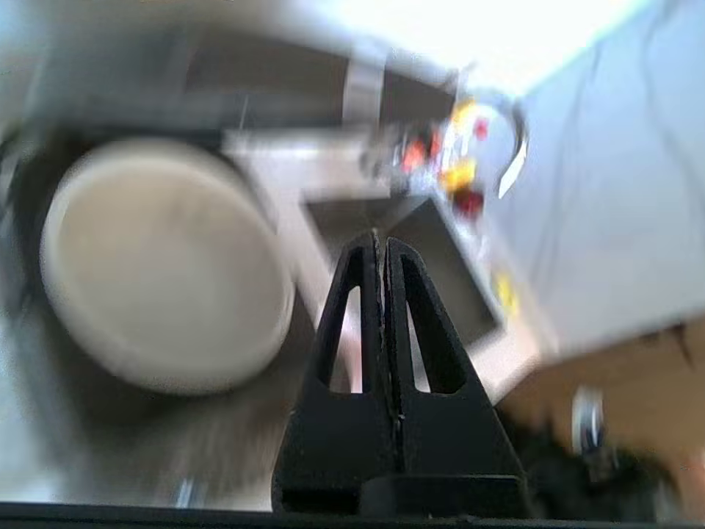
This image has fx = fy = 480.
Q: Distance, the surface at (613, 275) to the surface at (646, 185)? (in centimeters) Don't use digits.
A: twenty-one centimetres
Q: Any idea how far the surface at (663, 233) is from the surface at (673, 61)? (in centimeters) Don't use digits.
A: thirty-four centimetres
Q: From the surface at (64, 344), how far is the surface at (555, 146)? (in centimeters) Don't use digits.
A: one hundred eleven centimetres
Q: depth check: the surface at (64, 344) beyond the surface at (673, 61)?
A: no
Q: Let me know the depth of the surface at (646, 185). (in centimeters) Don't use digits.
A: one hundred five centimetres
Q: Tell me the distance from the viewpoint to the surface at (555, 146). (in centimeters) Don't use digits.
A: one hundred fifteen centimetres
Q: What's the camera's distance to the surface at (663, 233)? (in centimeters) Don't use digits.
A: one hundred five centimetres
